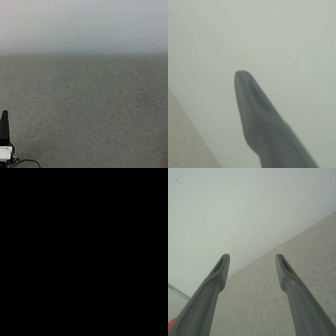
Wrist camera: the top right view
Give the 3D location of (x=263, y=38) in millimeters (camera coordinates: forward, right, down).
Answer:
(668, 28, -121)

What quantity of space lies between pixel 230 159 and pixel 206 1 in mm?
546

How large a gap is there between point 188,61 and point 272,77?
24.6 cm

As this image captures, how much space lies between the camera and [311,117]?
0.839 m

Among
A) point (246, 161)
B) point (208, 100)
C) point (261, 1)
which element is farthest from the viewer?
point (246, 161)

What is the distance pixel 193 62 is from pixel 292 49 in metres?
0.274

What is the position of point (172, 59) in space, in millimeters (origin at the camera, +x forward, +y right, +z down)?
(639, -215, -65)

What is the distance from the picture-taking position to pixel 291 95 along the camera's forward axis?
0.781m

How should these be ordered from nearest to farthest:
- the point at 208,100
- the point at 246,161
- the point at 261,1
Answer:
1. the point at 261,1
2. the point at 208,100
3. the point at 246,161

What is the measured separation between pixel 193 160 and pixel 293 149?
40.0cm

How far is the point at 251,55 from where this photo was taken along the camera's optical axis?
0.684 meters

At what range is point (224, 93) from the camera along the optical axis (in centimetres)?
72.9

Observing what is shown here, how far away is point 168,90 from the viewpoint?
0.468 m

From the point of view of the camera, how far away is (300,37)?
68.9cm

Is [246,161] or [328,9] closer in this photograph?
[328,9]

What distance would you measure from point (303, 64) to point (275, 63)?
0.081 m

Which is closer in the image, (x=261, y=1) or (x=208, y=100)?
(x=261, y=1)

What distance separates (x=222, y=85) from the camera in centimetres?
71.4

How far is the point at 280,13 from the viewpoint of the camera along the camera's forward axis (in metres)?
0.643

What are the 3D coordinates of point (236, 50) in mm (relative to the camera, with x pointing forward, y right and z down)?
(667, -43, -90)

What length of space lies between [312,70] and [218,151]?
0.396 meters

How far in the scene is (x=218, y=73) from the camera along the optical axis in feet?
2.266

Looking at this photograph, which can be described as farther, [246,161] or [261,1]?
[246,161]
